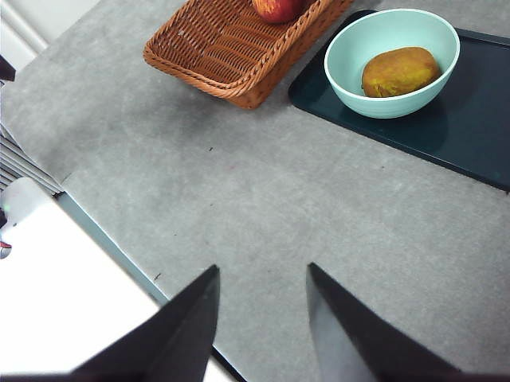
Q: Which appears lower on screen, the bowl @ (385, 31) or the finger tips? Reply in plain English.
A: In the photo, the finger tips appear lower than the bowl @ (385, 31).
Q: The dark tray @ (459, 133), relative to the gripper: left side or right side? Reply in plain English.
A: Right!
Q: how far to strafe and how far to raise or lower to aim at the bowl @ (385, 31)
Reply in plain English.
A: The move is 129 mm right and 90 mm up.
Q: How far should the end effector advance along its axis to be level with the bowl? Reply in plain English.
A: 307 mm from the fingertips.
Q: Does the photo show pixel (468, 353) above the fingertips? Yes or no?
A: No.
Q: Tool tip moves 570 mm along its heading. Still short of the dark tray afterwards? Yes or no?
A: no
